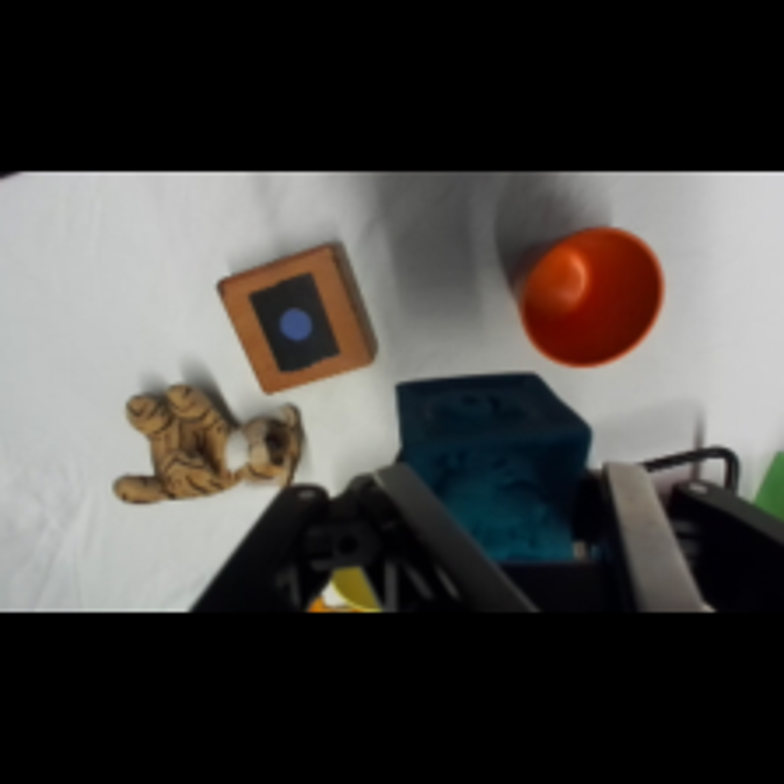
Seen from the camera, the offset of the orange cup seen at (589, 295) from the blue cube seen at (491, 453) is 11.0 centimeters to the right, 8.8 centimeters up and 17.6 centimeters forward.
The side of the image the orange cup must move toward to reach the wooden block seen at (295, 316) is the left.
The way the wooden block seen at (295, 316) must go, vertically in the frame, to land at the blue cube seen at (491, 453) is down.
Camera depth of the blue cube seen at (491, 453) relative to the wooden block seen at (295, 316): closer.
